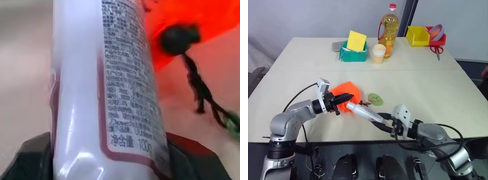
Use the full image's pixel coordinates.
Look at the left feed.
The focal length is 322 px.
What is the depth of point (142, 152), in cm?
7.3
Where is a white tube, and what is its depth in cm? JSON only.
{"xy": [101, 95], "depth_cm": 7.9}
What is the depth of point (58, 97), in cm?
8.8
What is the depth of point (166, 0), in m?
0.168
